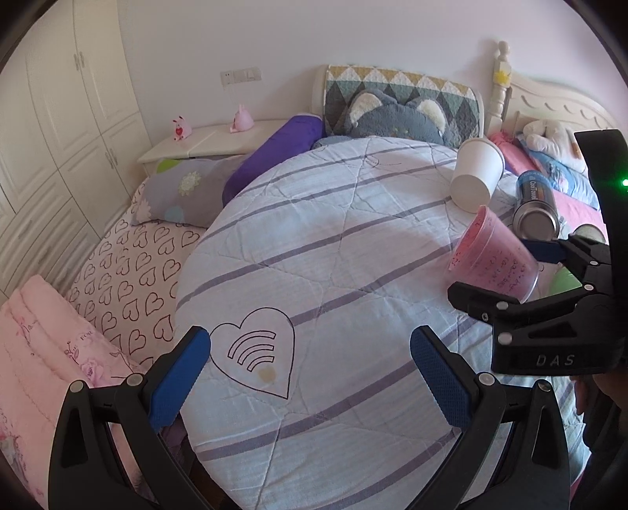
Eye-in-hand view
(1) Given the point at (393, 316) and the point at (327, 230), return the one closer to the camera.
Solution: point at (393, 316)
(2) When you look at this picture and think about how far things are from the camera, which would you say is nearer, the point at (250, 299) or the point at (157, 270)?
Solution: point at (250, 299)
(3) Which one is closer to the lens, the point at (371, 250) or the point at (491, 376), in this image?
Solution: point at (491, 376)
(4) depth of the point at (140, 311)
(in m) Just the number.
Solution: 0.67
